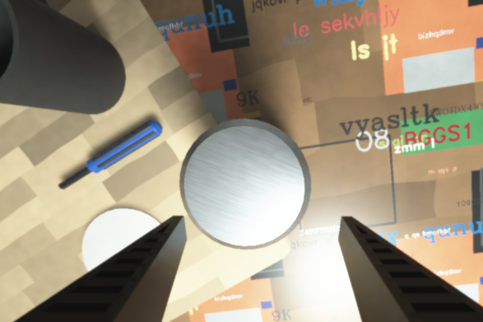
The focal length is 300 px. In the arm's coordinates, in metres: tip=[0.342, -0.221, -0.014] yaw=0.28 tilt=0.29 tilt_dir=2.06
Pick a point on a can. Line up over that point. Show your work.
Can: at (245, 184)
Spot straight below the gripper: (266, 210)
Gap right in the image ≈ -0.012 m
Gap up in the image ≈ 0.015 m
Image right, in the arm's axes = (cos(yaw), sin(yaw)) = (cos(0.28), sin(0.28)) = (0.961, 0.276)
Image up, in the arm's axes = (-sin(yaw), cos(yaw)) = (-0.276, 0.961)
Move = gap right · image right + gap up · image up = -0.012 · (0.961, 0.276) + 0.015 · (-0.276, 0.961) = (-0.016, 0.011) m
New position = tip + move = (0.342, -0.221) + (-0.016, 0.011) = (0.326, -0.210) m
Length of the move = √((-0.016)² + 0.011²) = 0.019 m
Lined up before the move (within 0.02 m)? 0.019 < 0.02, so yes
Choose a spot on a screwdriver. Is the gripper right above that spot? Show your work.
Screwdriver: at (117, 151)
Spot straight below the gripper: (266, 210)
Gap right in the image ≈ -0.136 m
Gap up in the image ≈ 0.027 m
Image right, in the arm's axes = (cos(yaw), sin(yaw)) = (cos(0.28), sin(0.28)) = (0.961, 0.276)
Image up, in the arm's axes = (-sin(yaw), cos(yaw)) = (-0.276, 0.961)
Move = gap right · image right + gap up · image up = -0.136 · (0.961, 0.276) + 0.027 · (-0.276, 0.961) = (-0.138, -0.012) m
New position = tip + move = (0.342, -0.221) + (-0.138, -0.012) = (0.204, -0.233) m
Length of the move = √((-0.138)² + (-0.012)²) = 0.139 m
Lined up (within 0.02 m)? 0.139 ≥ 0.02, so no
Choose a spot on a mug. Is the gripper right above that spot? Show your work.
Mug: at (38, 63)
Spot straight below the gripper: (266, 210)
Gap right in the image ≈ -0.132 m
Gap up in the image ≈ 0.081 m
Image right, in the arm's axes = (cos(yaw), sin(yaw)) = (cos(0.28), sin(0.28)) = (0.961, 0.276)
Image up, in the arm's axes = (-sin(yaw), cos(yaw)) = (-0.276, 0.961)
Move = gap right · image right + gap up · image up = -0.132 · (0.961, 0.276) + 0.081 · (-0.276, 0.961) = (-0.149, 0.041) m
New position = tip + move = (0.342, -0.221) + (-0.149, 0.041) = (0.193, -0.180) m
Length of the move = √((-0.149)² + 0.041²) = 0.155 m
Lined up (within 0.02 m)? 0.155 ≥ 0.02, so no
